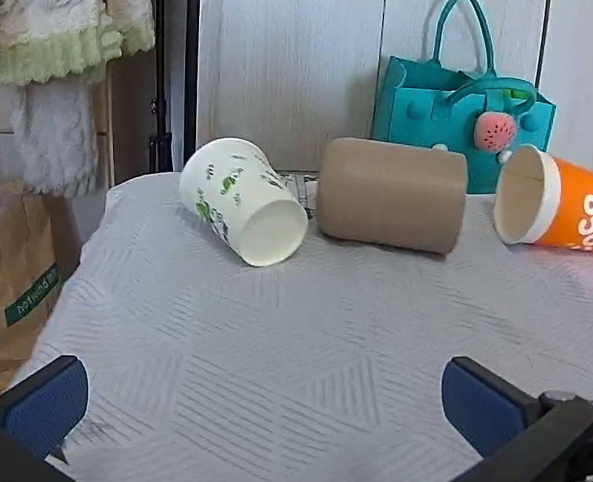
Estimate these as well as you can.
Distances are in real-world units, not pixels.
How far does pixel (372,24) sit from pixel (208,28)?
29.8 cm.
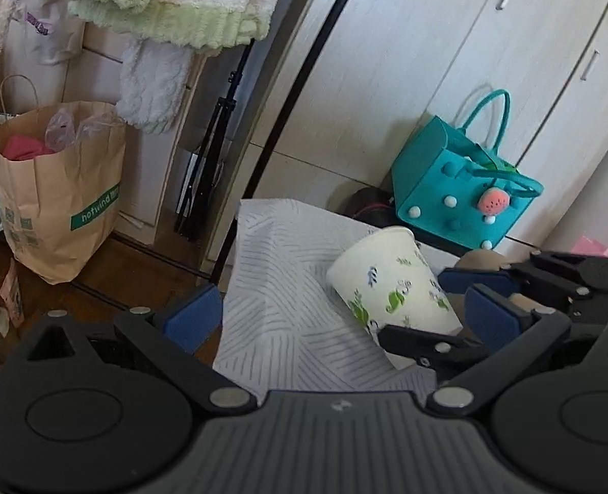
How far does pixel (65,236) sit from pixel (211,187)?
56.9 cm.
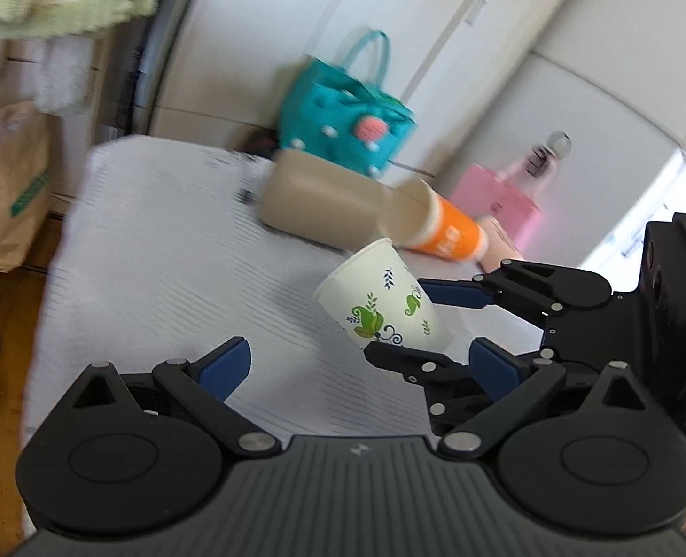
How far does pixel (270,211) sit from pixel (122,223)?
12.9 cm.
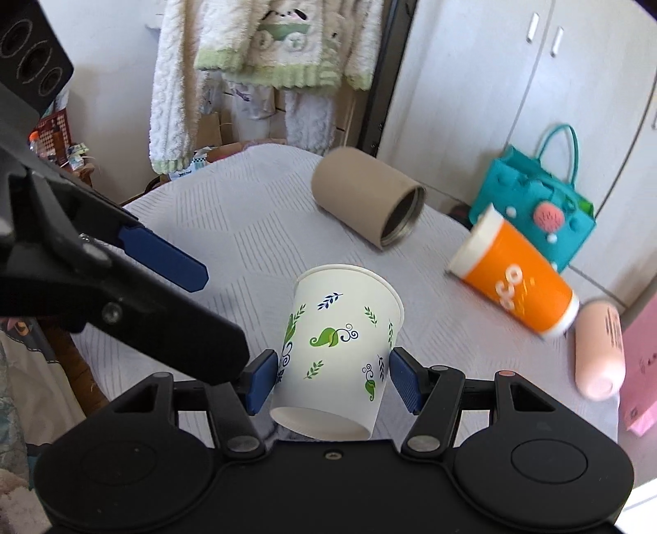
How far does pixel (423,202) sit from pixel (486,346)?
15.7 cm.
